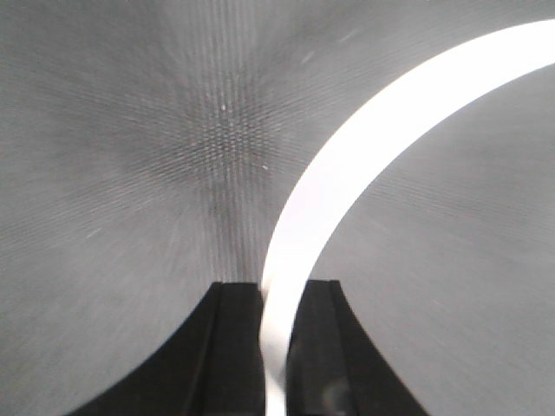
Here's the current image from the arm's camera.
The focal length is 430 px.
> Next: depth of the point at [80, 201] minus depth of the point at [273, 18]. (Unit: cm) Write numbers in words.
two centimetres
